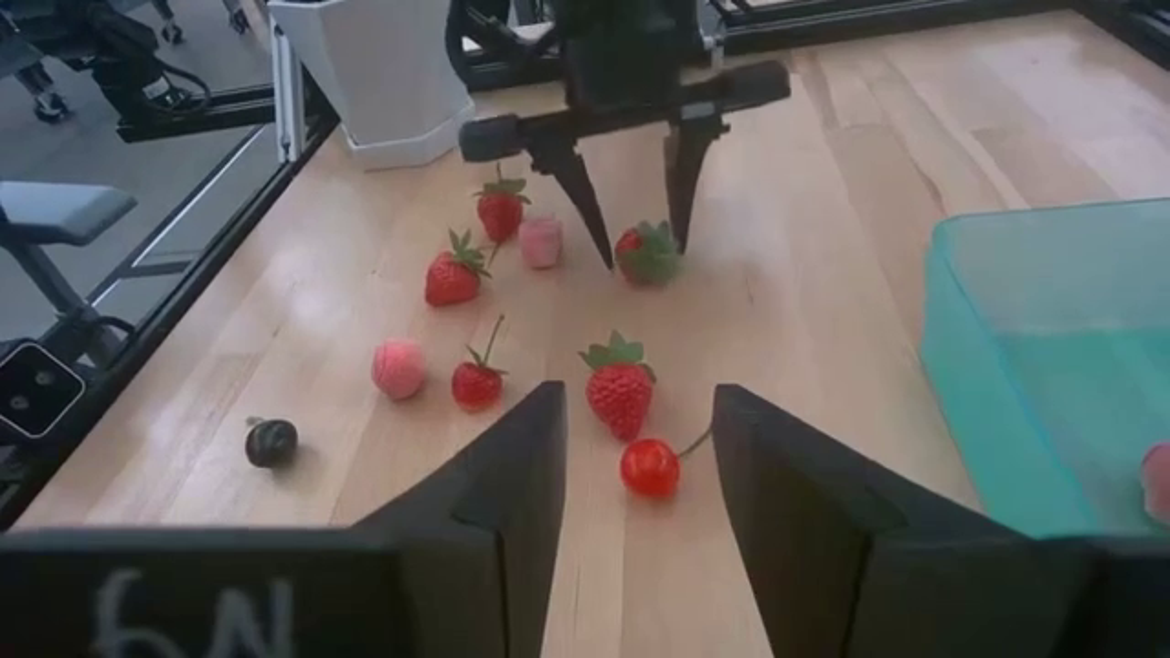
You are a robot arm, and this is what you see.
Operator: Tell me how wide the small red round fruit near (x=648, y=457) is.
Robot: roughly 2.5cm
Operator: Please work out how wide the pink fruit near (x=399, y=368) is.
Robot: Just about 2.8cm.
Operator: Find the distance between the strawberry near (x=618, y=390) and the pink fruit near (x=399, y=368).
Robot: ~12.2cm
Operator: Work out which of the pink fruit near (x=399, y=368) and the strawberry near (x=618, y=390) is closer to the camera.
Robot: Closer: the strawberry
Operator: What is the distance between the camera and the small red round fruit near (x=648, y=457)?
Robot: Looks like 25.2cm.
